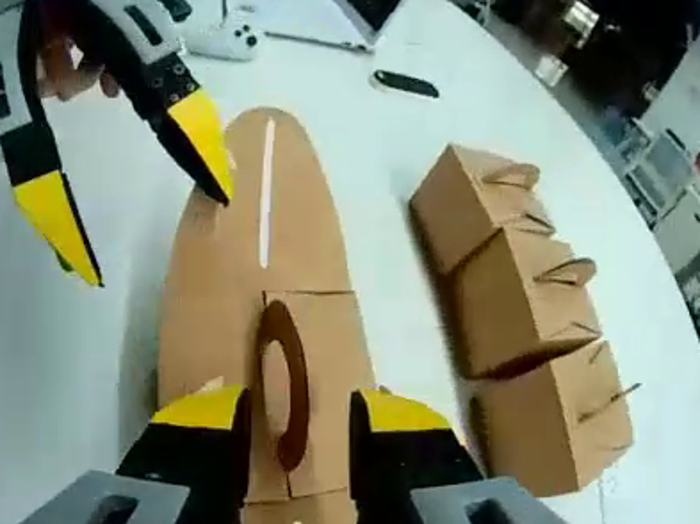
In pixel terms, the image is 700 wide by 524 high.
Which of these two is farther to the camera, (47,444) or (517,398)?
(517,398)

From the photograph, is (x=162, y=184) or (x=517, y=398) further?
(x=162, y=184)

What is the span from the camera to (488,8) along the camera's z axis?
457.3 centimetres

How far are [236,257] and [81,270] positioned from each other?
0.231 feet

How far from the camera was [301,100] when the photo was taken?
41.7 cm

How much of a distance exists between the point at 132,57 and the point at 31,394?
0.201 m

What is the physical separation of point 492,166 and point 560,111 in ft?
2.733

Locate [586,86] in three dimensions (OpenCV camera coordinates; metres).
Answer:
(3.246, -2.145, 3.857)

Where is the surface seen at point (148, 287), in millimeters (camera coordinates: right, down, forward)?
(-135, 21, 228)

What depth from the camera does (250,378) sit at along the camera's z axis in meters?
0.145

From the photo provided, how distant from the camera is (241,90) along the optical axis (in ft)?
1.268

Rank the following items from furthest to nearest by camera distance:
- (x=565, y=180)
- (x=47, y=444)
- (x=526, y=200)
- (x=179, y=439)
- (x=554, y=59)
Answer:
1. (x=554, y=59)
2. (x=565, y=180)
3. (x=526, y=200)
4. (x=47, y=444)
5. (x=179, y=439)

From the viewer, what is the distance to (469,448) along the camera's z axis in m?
0.256

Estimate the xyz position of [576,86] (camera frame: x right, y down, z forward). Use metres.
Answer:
(3.164, -2.201, 4.006)

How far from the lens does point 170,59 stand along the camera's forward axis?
0.129 metres

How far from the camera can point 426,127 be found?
1.616 ft

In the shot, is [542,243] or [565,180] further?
[565,180]

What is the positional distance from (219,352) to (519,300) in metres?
0.204

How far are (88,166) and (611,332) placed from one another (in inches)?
24.62

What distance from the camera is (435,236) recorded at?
342 millimetres

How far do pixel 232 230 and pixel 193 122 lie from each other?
0.172 ft

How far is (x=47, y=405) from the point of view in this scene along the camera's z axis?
0.157 meters

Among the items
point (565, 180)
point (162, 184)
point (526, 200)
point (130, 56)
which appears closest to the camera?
point (130, 56)
